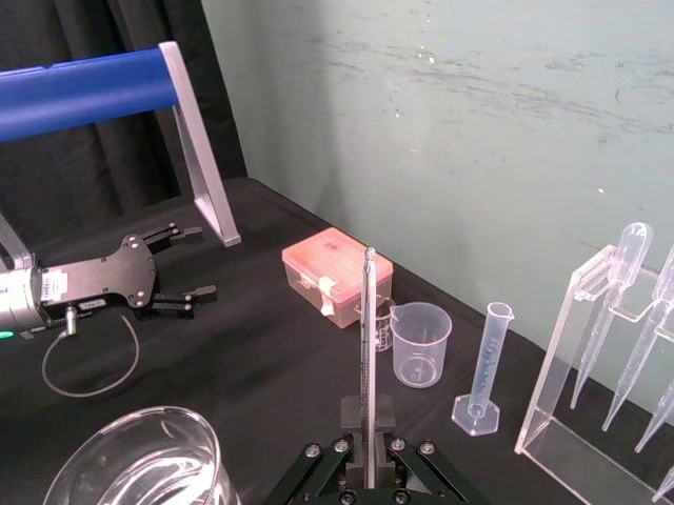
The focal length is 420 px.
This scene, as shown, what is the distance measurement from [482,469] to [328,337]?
0.204 m

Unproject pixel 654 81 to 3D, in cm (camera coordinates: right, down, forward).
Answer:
(36.1, -20.5, 47.3)

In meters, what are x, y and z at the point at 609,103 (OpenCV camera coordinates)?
(0.338, -0.197, 0.518)

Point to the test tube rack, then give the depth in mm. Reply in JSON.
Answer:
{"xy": [550, 363], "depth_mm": 277}

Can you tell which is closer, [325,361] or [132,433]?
[132,433]

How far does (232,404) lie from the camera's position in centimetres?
40.4

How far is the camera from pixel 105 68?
49.7 cm

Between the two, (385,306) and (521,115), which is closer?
(385,306)

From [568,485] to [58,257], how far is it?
2.375 feet

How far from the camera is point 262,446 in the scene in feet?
1.204

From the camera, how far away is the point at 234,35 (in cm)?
121.1

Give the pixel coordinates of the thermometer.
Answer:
(370,347)

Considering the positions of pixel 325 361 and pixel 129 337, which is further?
pixel 129 337

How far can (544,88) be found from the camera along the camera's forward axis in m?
0.573

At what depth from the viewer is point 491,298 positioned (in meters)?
0.833

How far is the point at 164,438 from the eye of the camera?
275mm

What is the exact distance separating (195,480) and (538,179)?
60.8cm

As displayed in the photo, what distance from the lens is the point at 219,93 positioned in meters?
0.905

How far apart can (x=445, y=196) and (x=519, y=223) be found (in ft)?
0.525
